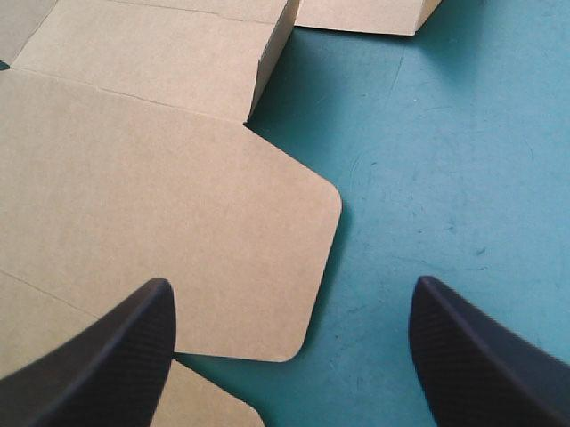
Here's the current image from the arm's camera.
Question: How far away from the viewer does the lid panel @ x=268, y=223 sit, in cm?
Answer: Around 33.0 centimetres

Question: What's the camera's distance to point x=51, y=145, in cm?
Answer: Around 41.6 centimetres

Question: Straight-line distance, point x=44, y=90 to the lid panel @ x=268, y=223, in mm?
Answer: Around 277 millimetres

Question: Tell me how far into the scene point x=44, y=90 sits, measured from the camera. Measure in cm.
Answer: Around 43.6 centimetres

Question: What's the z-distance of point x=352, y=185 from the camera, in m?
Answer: Around 0.323 metres

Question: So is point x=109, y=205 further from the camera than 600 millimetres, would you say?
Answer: No

